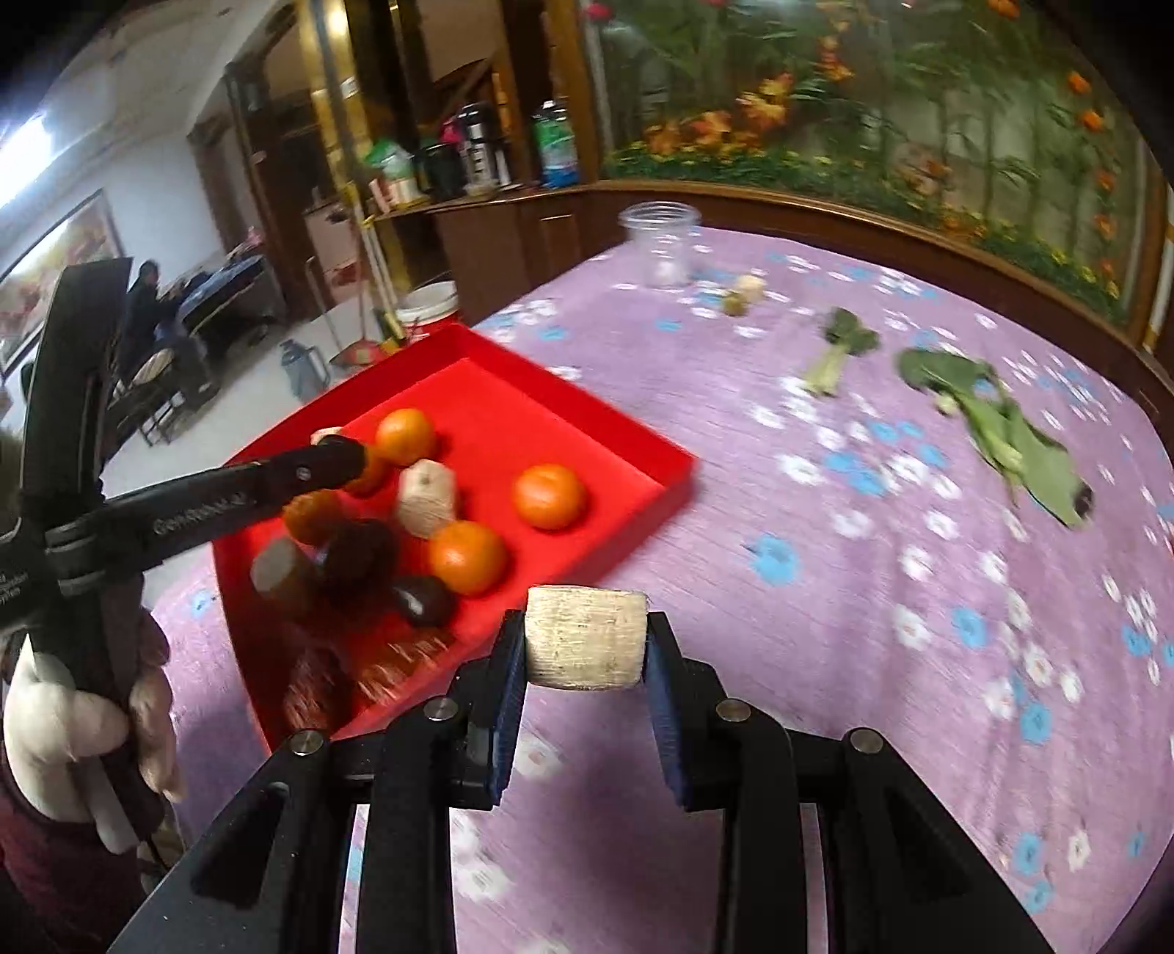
Planning a pinch grasp: is the small orange near (467, 555) narrower than the 0.07 metres finger gap? -> Yep
Which is closer: the small orange near (467, 555), the pale beige barrel-shaped fruit chunk near (585, 634)? -> It looks like the pale beige barrel-shaped fruit chunk is nearer.
How far away does the red tray near (503, 415) sit from the point where this was shot? Measure in m. -> The depth is 0.296 metres.
